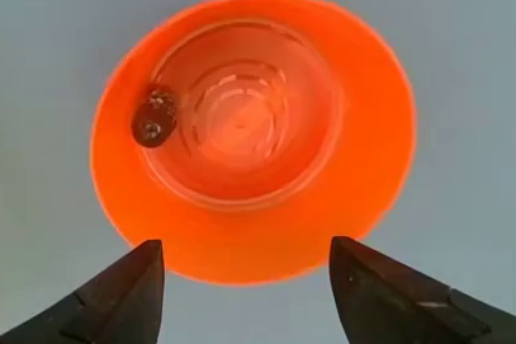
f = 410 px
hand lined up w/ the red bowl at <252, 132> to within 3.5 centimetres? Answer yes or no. Yes
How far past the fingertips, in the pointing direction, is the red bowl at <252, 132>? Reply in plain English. Close to 9.1 centimetres.
